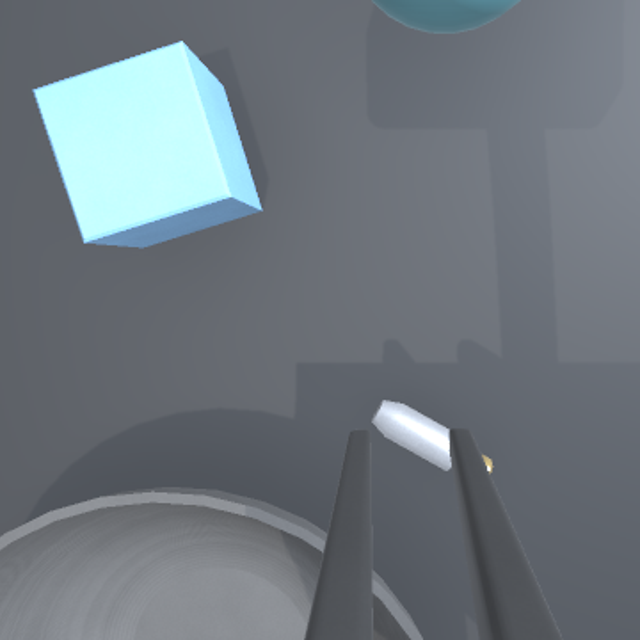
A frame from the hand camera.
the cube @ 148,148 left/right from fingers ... Left: 0.07 metres.
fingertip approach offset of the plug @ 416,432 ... 0.05 metres.
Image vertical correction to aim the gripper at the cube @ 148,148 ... Up.
